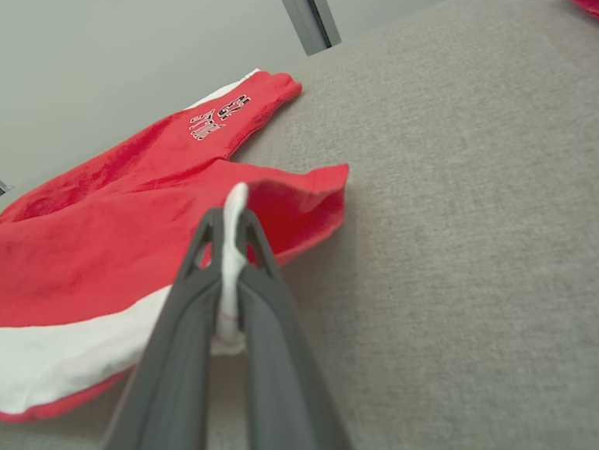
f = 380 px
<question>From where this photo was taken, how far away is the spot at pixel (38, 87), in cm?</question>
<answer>Approximately 77 centimeters.</answer>
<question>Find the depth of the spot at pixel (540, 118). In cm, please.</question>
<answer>Looks like 20 centimeters.</answer>
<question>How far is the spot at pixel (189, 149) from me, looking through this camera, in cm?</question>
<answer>About 30 centimeters from the camera.</answer>
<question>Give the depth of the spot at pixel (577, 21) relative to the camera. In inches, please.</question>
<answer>Approximately 10 inches.</answer>
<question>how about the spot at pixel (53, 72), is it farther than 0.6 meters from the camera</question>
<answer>yes</answer>
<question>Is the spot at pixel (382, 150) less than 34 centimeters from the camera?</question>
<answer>yes</answer>
